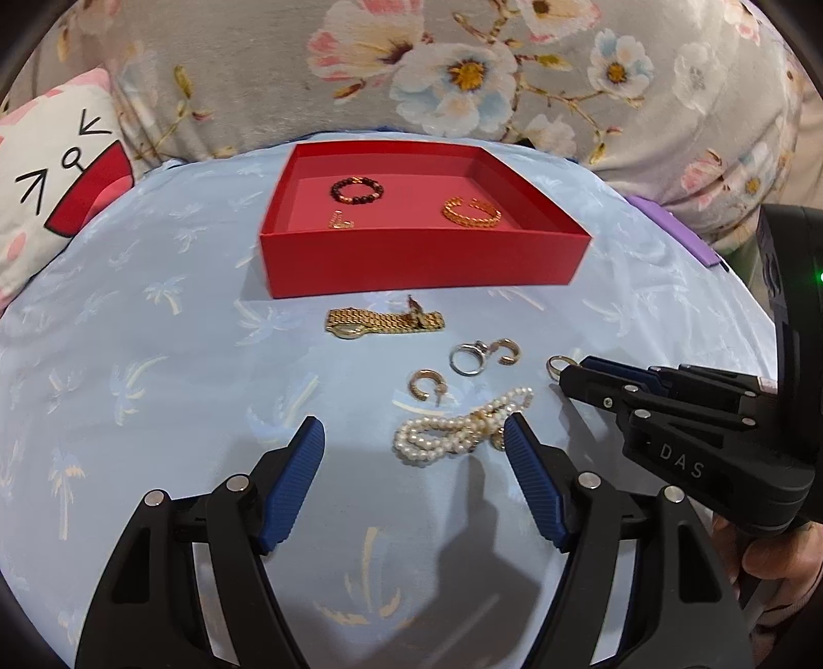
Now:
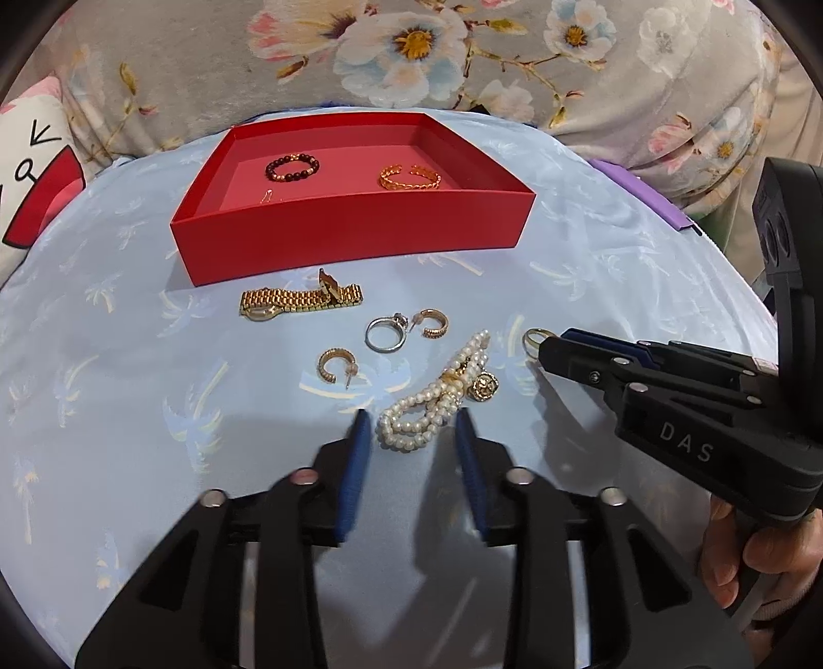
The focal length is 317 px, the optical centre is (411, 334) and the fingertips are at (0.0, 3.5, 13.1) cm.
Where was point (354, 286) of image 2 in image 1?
[436, 313]
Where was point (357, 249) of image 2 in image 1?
[435, 278]
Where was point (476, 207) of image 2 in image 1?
[537, 246]
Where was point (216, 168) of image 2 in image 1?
[286, 183]
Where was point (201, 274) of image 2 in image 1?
[283, 287]
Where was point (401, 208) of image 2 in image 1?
[471, 244]
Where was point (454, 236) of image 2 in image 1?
[516, 272]
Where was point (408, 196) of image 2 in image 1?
[477, 233]
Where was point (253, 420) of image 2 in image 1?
[348, 433]
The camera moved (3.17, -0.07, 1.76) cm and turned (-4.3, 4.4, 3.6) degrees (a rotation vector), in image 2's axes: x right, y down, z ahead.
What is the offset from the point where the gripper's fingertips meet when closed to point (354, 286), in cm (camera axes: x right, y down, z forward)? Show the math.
In image 1: (436, 313)
Lens distortion: small
Without the rotation = (436, 313) rotated by (4.3, -4.4, -3.6) degrees = (410, 288)
Shift in x = 410 - 354 = 56 px
Pixels from centre = 410 - 411 = -1 px
Depth = (focal length × move right - pixels from centre × move ahead) / shift = (317 × 3.17 - (-1) × 1.76) / 56 = (1004.89 - (-1.76)) / 56 = 1006.65 / 56 = 18.0 cm
Right of the camera = (x - centre x) × depth / focal length = (354 - 411) × 18.0 / 317 = -3.2 cm
Down from the camera = (y - centre y) × depth / focal length = (286 - 334) × 18.0 / 317 = -2.7 cm
Offset = (right, down, depth) - fingertips = (-3.2, -2.7, 18.0) - (0.0, 3.5, 13.1) = (-3.2, -6.2, 4.9) cm
Would the fingertips close on that exact spot? no
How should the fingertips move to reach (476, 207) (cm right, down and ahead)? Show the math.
In image 1: (537, 246)
Lens distortion: too large to triangulate
Depth by eye ≈ 19.5 cm
Right of the camera ≈ 4.3 cm
Down from the camera ≈ -8.4 cm
Offset = (right, down, depth) - fingertips = (4.3, -8.4, 19.5) - (0.0, 3.5, 13.1) = (4.3, -11.9, 6.4) cm
Would the fingertips close on that exact spot? no
